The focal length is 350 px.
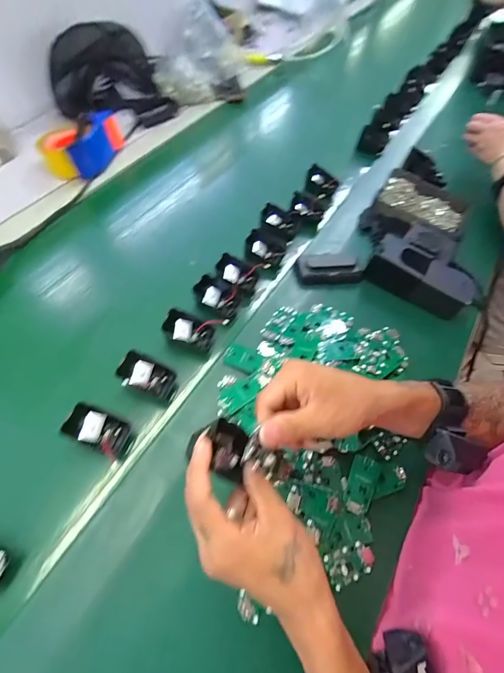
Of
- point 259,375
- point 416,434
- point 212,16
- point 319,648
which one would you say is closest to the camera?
point 319,648

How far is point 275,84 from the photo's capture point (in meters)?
1.106

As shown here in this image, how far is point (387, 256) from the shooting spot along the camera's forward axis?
0.531 meters

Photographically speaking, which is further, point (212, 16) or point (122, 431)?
point (212, 16)

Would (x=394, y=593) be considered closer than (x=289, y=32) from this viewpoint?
Yes

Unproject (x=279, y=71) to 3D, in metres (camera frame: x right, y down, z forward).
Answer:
(0.083, -0.810, 1.061)

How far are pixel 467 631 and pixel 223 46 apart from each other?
1.096m

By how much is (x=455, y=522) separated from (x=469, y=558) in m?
0.035

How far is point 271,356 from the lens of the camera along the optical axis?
47.3cm

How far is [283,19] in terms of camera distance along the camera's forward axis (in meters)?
1.211

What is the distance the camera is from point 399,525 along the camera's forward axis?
1.463 feet

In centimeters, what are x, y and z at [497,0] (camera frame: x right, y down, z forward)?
(105.0, -143.3, 148.1)

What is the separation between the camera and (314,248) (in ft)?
1.901

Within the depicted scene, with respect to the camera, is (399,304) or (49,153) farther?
(49,153)

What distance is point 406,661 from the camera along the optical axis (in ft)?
0.807

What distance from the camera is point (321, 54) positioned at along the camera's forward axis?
3.334 ft

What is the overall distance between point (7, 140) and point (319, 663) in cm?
94.2

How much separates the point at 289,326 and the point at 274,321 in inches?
0.97

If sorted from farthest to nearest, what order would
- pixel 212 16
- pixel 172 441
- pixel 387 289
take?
pixel 212 16, pixel 387 289, pixel 172 441

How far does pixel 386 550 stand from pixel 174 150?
1132mm

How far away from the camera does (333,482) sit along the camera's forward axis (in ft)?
1.331

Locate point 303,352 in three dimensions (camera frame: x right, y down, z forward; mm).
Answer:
(70, 22, 470)

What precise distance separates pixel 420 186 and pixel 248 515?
2.209 ft
